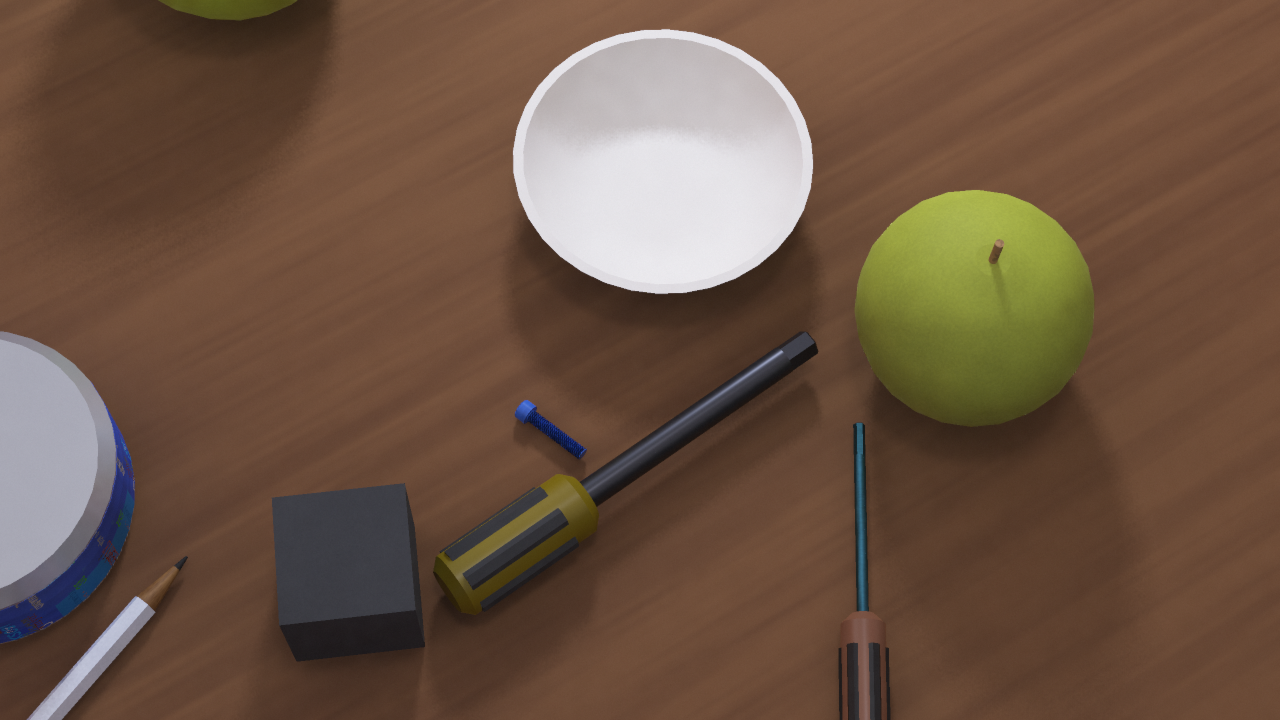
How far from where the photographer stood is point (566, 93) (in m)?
0.645

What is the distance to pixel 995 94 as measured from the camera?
66.8cm

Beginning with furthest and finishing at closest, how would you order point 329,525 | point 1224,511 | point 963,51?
point 963,51, point 1224,511, point 329,525

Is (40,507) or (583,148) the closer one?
(40,507)

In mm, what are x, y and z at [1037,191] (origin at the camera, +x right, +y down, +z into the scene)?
(124, -52, 655)

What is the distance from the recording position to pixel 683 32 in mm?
647

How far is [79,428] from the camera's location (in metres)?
0.579

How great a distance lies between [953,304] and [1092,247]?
94 millimetres

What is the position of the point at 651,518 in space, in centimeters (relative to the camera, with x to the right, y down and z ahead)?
(0.3, 4.6, 60.9)

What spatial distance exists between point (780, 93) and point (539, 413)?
12.2 centimetres

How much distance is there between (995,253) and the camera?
56.9 cm

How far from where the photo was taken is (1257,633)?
60.0 cm

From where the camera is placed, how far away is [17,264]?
0.637 m

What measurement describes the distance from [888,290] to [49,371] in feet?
0.768

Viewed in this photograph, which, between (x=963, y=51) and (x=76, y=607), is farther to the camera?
(x=963, y=51)

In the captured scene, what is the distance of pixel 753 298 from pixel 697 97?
0.221 feet

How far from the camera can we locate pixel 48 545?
22.26 inches
